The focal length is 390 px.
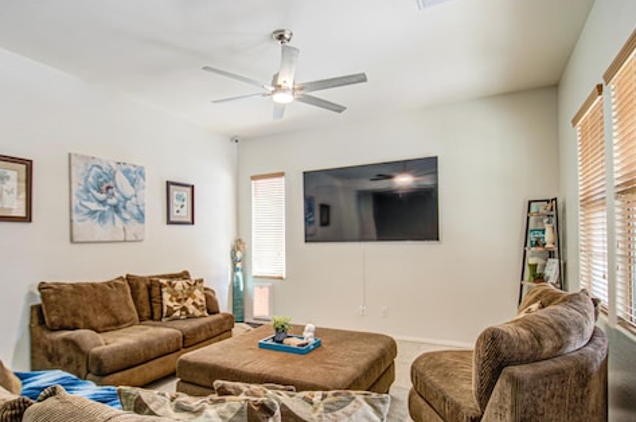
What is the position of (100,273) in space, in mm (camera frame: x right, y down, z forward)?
(-2182, 626, 3695)

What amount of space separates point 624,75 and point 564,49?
4.22ft

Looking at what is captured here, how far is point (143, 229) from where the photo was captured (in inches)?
165

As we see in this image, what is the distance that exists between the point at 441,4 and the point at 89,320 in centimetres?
360

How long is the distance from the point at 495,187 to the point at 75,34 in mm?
4194

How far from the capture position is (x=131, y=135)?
4.13m

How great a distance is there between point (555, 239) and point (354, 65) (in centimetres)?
253

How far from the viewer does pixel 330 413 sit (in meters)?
0.95

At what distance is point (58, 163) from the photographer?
3.38 metres

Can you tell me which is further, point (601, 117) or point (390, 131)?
point (390, 131)

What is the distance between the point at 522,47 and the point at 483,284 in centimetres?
238

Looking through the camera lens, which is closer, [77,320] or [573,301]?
[573,301]

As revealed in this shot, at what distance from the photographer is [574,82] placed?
3476 mm

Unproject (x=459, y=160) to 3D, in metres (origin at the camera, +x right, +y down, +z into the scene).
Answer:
(1.57, -0.56, 4.61)

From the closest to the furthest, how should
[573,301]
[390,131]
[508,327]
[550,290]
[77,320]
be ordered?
[508,327] → [573,301] → [550,290] → [77,320] → [390,131]

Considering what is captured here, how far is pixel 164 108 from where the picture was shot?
4.46m

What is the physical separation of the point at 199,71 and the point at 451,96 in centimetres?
267

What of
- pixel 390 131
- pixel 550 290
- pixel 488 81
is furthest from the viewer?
pixel 390 131

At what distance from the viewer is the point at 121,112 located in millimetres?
4026

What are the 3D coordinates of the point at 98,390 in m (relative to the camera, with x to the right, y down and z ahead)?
(-1.10, 0.90, 1.82)

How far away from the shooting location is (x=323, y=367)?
7.95 feet

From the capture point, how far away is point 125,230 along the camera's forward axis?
13.1ft

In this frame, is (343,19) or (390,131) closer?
(343,19)
